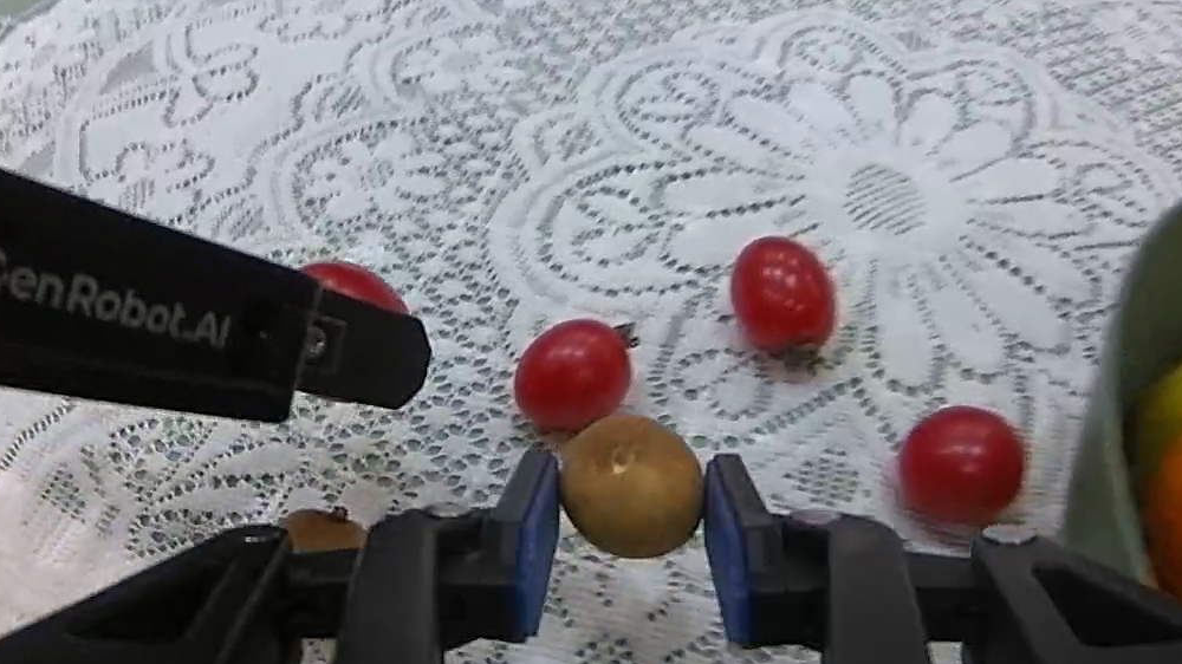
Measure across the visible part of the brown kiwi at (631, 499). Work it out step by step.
Actual span ≈ 2.3 cm
Opposite edges: (631, 415), (631, 557)
Span in pixels = 557 - 415 = 142 px
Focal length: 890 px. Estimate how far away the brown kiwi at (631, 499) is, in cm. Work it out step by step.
Distance = focal length · actual span / span in pixels = 890 · 2.3 / 142 = 14.4 cm
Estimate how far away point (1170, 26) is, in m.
0.398
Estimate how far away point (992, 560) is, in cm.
8.6
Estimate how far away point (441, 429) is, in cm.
23.3
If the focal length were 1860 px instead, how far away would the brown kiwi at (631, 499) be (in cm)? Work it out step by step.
Distance = focal length · actual span / span in pixels = 1860 · 2.3 / 142 = 30.1 cm
